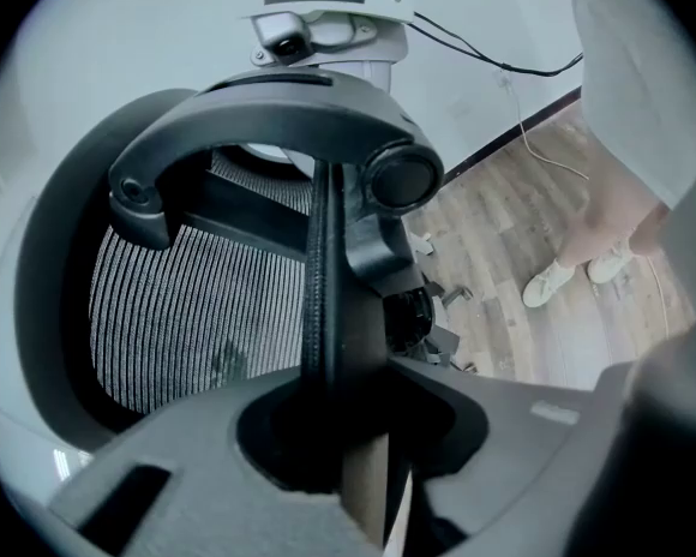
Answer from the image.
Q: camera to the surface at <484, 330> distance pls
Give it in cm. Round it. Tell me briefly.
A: Depth: 78 cm.
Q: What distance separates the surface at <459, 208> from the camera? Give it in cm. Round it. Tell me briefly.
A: I'd estimate 98 cm.
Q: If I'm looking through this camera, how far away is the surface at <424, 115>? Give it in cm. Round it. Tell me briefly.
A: Roughly 70 cm.
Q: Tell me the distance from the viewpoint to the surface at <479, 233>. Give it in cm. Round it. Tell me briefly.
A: About 87 cm.
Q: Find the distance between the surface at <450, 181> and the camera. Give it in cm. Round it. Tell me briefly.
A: Roughly 104 cm.
